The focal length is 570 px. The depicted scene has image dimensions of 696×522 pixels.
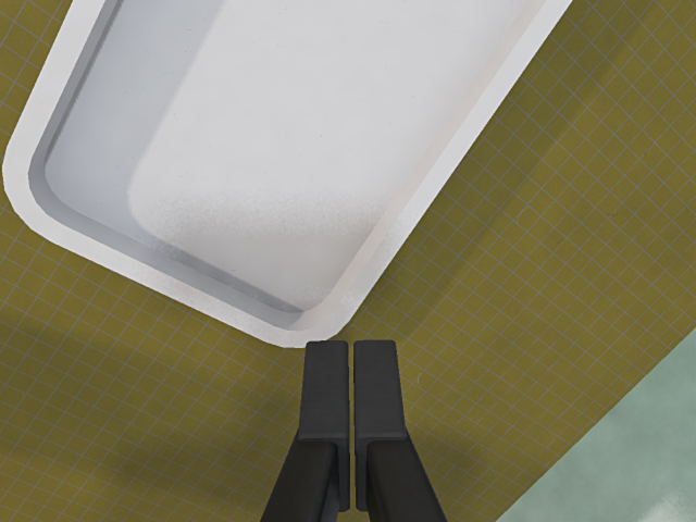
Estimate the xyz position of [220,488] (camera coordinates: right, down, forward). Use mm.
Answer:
(-62, 110, 275)

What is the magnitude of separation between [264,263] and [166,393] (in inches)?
3.00

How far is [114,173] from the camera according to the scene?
208mm

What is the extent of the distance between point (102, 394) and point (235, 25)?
16.2 centimetres

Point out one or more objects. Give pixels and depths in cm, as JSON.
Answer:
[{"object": "tray", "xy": [260, 141], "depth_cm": 21.1}]

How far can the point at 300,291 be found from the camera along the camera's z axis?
237 mm

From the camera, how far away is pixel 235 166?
0.213 metres

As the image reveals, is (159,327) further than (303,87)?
Yes

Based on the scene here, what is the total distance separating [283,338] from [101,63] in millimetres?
119

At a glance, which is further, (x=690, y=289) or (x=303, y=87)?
(x=690, y=289)

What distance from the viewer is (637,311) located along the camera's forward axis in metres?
0.270

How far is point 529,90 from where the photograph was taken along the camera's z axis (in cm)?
22.1

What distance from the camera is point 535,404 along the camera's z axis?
283mm

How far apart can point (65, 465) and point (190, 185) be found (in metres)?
0.146

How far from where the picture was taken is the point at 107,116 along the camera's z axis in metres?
0.200

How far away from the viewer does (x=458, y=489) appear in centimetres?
29.8

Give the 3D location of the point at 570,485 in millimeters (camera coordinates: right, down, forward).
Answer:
(241, 243, 614)

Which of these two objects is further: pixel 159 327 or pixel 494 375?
pixel 494 375
